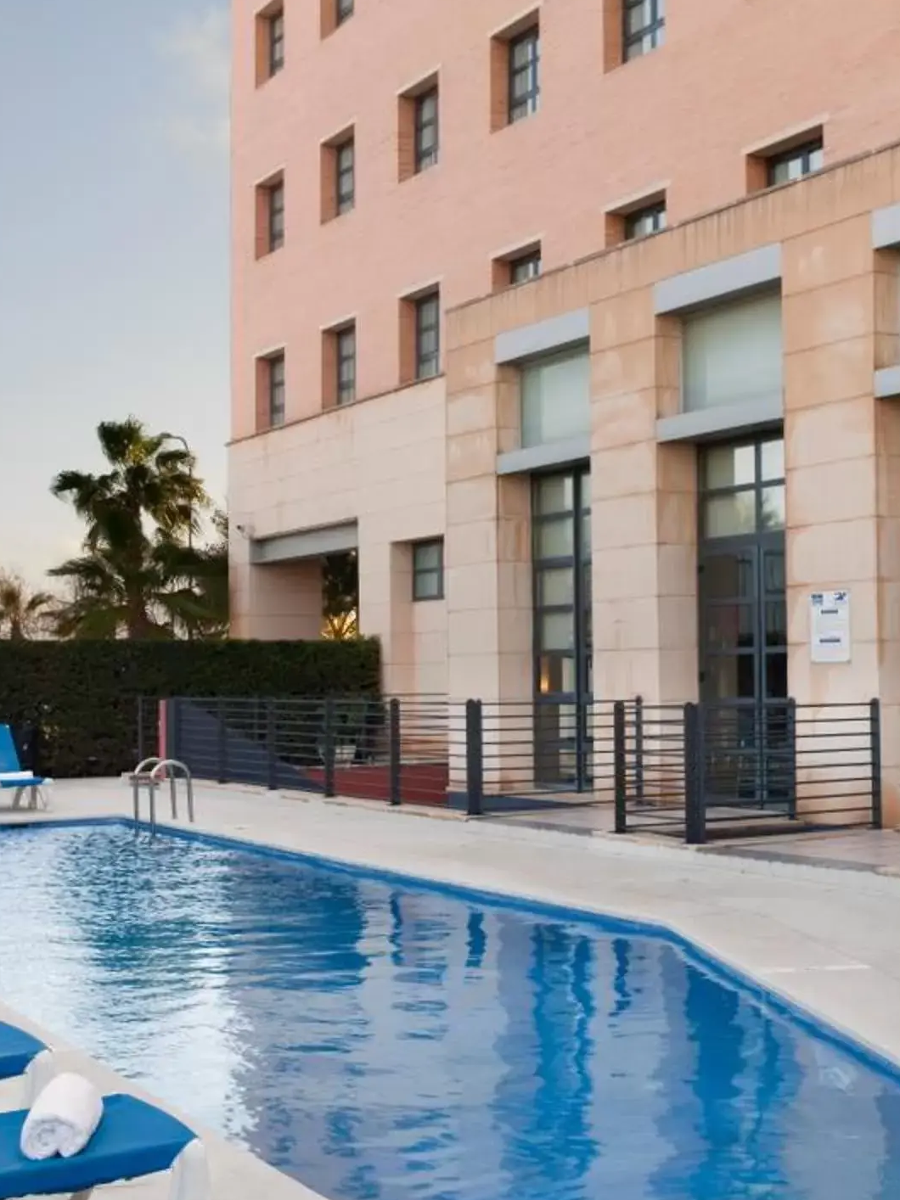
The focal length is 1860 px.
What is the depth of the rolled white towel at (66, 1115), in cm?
468.4
